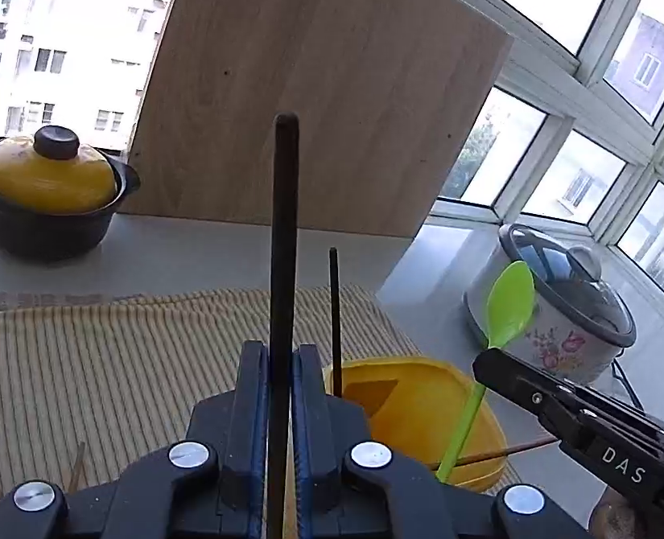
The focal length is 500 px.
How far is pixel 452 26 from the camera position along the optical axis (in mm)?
667

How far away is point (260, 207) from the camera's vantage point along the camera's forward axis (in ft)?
2.303

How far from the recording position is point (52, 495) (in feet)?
0.206

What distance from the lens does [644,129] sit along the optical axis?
1.341 m

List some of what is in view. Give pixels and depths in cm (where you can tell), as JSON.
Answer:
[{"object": "wooden board", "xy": [323, 86], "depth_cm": 62.5}, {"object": "green plastic spoon", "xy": [509, 299]}, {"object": "container", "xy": [428, 409], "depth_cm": 39.7}, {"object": "dark chopstick", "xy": [283, 239]}, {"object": "yellow-lidded casserole", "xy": [54, 195], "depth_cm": 42.1}]

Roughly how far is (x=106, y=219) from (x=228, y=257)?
0.602 ft

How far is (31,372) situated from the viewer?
13.97 inches

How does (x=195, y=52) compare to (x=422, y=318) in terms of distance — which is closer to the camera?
(x=195, y=52)

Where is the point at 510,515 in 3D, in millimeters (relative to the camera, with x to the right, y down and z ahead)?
(29, 38, 67)

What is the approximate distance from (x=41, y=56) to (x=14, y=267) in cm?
27.7

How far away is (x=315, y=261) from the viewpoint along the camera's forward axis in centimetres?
71.5

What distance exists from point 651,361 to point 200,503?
4.281ft

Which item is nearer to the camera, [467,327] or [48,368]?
[48,368]

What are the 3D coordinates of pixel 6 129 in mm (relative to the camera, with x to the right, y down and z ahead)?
(-427, -182, 534)

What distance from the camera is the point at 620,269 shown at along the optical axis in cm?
160.4

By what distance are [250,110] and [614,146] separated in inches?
48.19

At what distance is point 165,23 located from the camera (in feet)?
1.547

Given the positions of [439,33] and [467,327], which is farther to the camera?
[467,327]
